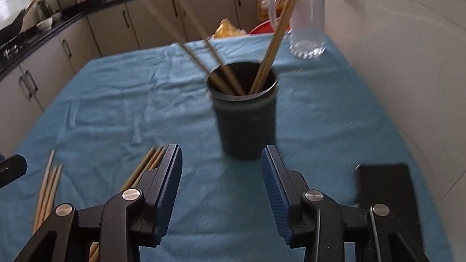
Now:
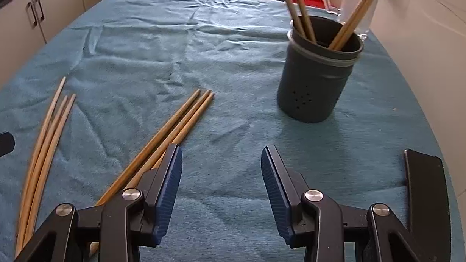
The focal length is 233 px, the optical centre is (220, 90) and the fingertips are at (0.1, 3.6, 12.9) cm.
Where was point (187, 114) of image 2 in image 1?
[143, 169]
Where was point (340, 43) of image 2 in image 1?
[260, 82]
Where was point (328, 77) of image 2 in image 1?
[253, 119]
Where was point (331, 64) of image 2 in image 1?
[252, 107]
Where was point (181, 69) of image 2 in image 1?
[141, 130]
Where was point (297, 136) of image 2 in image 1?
[237, 175]
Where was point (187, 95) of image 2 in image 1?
[145, 153]
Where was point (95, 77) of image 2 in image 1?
[76, 147]
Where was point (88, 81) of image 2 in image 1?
[71, 151]
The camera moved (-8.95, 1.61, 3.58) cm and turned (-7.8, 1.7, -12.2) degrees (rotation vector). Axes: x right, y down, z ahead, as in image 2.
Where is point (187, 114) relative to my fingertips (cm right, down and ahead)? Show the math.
Same point in image 1: (143, 169)
Lens distortion: too large to triangulate
Depth ~ 25.5 cm
Right of the camera = (x - centre x) * depth / focal length = (187 - 220) * 25.5 / 233 = -3.6 cm
Down from the camera = (y - centre y) * depth / focal length = (114 - 90) * 25.5 / 233 = 2.6 cm
From the fingertips = (right, down, depth) - fingertips = (-3.6, 2.6, 25.5) - (0.1, 3.6, 12.9) = (-3.7, -1.0, 12.6) cm
Between the fingers? no
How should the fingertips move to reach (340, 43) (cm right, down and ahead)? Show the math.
Same point in image 1: (260, 82)
Lens distortion: too large to triangulate
Depth ~ 22.9 cm
Right of the camera ~ 13.3 cm
Down from the camera ~ -5.2 cm
From the fingertips = (right, down, depth) - fingertips = (13.3, -5.2, 22.9) - (0.1, 3.6, 12.9) = (13.2, -8.8, 10.0) cm
Between the fingers? no
